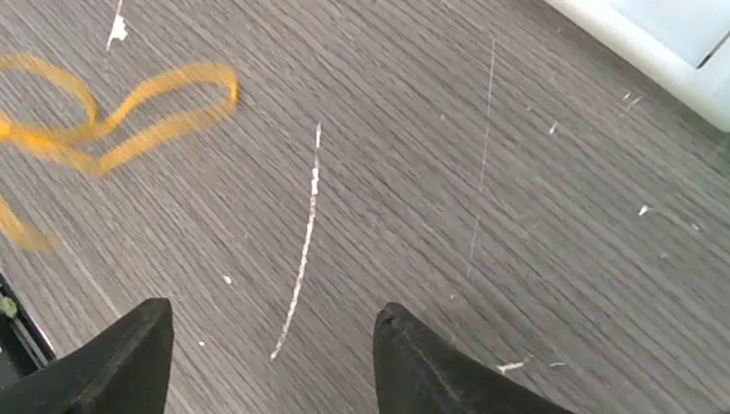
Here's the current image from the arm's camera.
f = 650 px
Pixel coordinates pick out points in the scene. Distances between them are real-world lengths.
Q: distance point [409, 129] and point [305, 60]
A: ~4.6cm
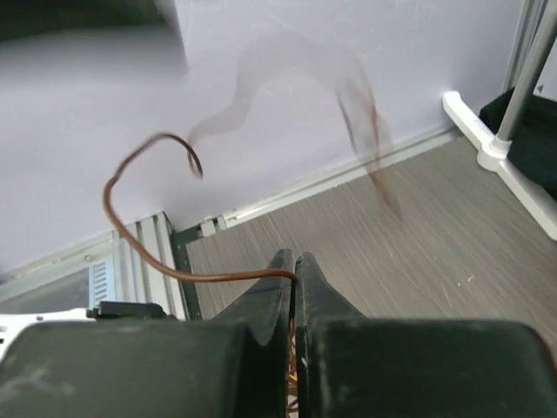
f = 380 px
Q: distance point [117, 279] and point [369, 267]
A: ~36.7cm
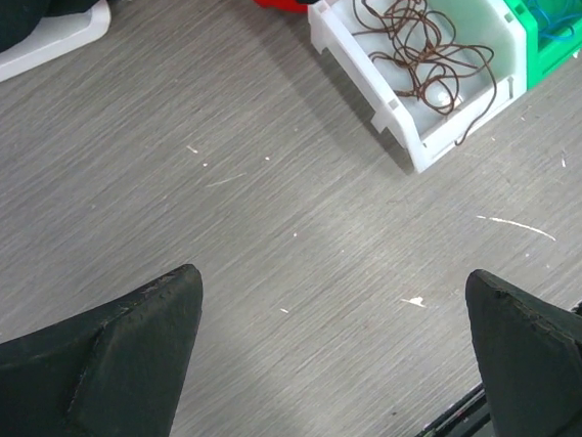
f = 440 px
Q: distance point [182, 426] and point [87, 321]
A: ~35.4cm
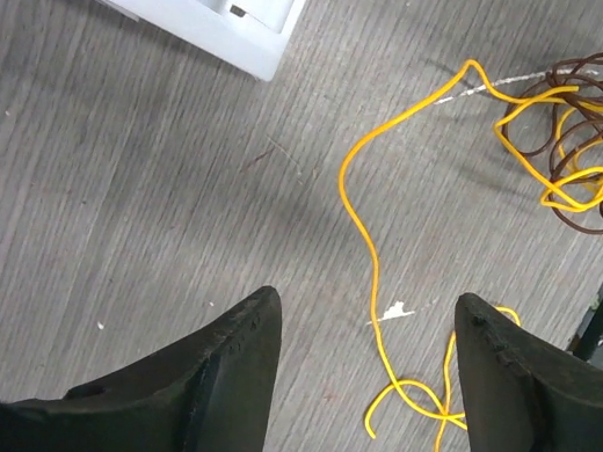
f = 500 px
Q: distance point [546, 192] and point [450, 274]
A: ~5.8cm
